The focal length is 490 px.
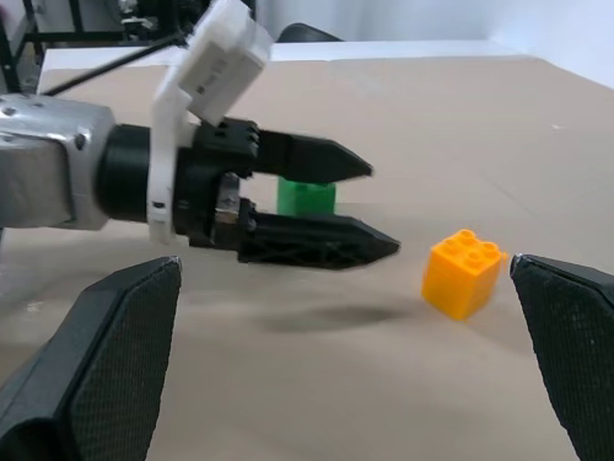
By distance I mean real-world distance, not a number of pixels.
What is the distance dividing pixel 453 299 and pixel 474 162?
0.745 feet

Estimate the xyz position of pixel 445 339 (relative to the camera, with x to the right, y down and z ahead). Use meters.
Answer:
(0.077, 0.061, 0.274)

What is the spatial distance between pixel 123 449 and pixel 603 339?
0.240 ft

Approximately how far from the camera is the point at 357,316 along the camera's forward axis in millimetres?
280

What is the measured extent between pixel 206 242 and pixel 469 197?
25.3 cm

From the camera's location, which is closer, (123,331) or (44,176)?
(123,331)

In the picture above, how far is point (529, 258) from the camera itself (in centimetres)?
9.7

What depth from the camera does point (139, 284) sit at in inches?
3.15

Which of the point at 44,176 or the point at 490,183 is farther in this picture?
the point at 490,183

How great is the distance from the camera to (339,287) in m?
0.299

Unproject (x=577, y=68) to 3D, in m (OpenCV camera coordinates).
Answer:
(0.424, -0.254, 0.757)

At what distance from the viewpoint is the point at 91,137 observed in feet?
0.718

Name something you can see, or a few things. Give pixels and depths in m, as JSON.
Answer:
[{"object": "green cube", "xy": [307, 193], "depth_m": 0.307}]

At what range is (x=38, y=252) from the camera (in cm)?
30.4

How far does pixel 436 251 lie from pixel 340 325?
0.068 m

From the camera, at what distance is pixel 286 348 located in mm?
256

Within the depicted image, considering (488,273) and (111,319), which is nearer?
(111,319)

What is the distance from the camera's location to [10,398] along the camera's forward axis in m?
0.058
